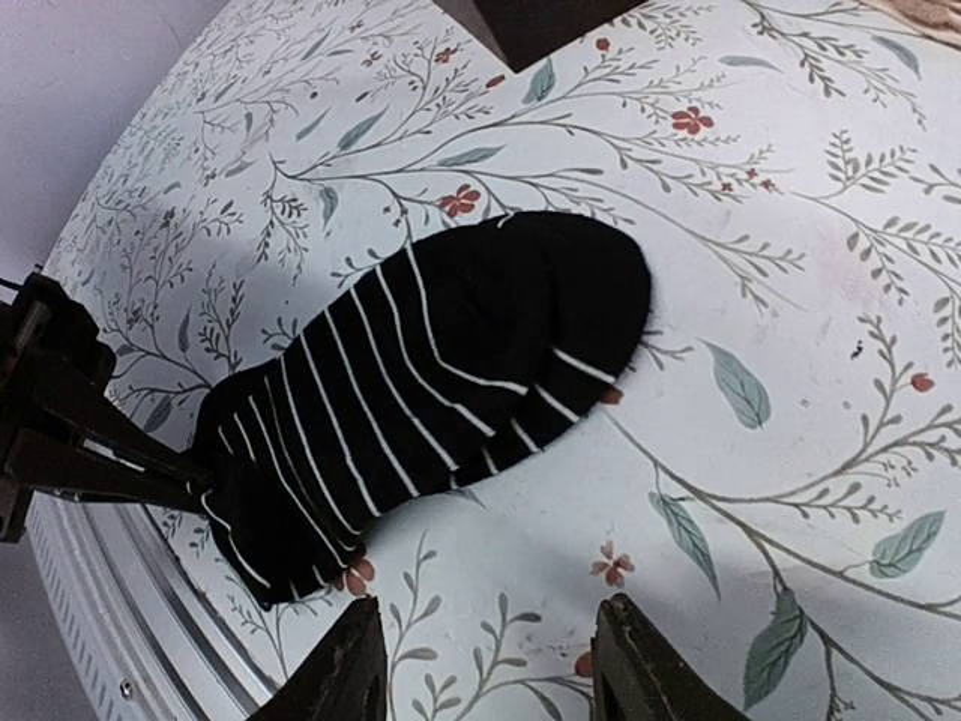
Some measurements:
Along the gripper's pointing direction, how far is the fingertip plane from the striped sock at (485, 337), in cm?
7.3 cm.
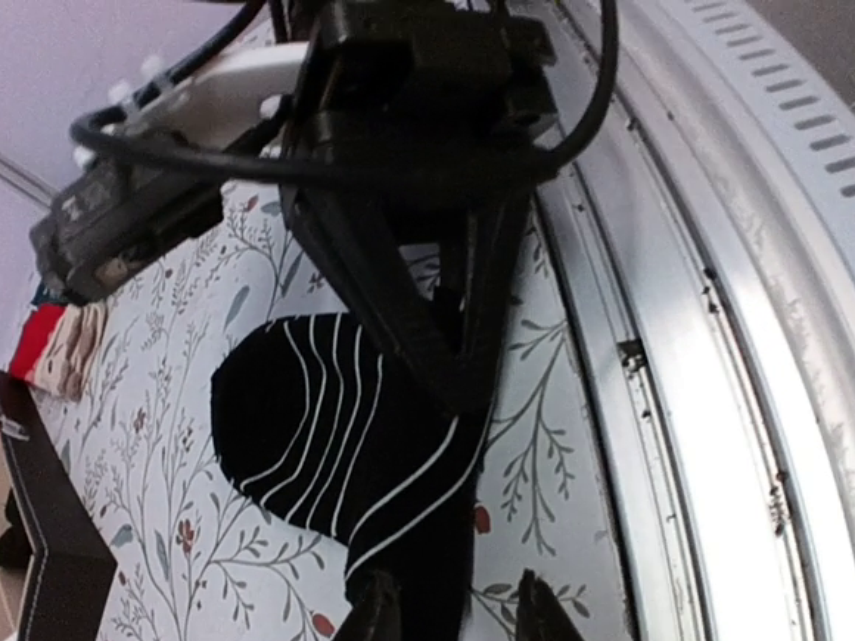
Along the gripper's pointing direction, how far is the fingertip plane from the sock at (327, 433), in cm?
8.4 cm.
